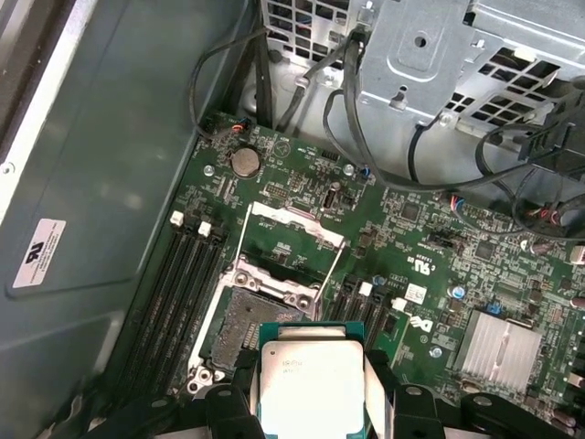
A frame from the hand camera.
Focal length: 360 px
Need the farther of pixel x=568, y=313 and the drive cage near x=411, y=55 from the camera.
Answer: pixel x=568, y=313
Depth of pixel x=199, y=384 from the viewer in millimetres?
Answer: 250 mm
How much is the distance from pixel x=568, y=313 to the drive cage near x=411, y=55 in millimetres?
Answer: 209 mm
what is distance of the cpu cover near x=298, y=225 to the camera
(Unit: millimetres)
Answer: 259 mm
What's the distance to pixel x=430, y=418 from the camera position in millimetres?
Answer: 92 mm
